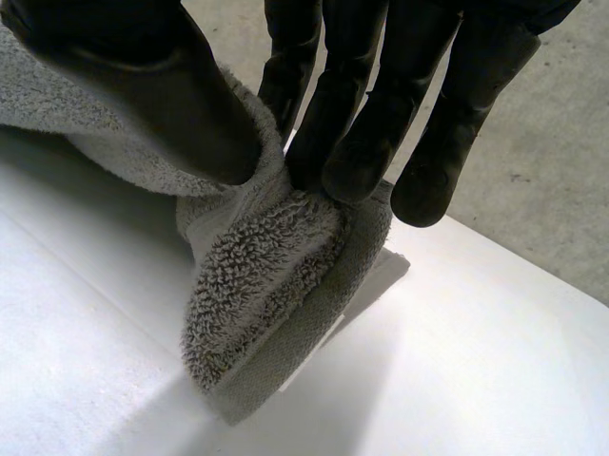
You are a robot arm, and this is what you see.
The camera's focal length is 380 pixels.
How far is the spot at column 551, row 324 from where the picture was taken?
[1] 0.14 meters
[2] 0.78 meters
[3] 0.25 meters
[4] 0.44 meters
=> 4
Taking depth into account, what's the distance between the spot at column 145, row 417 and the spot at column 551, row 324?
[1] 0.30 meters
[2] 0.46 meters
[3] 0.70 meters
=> 2
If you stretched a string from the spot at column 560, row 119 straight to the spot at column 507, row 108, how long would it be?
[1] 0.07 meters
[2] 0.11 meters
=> 1
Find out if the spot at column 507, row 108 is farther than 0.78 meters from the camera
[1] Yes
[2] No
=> 2
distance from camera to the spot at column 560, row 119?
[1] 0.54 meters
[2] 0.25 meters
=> 1
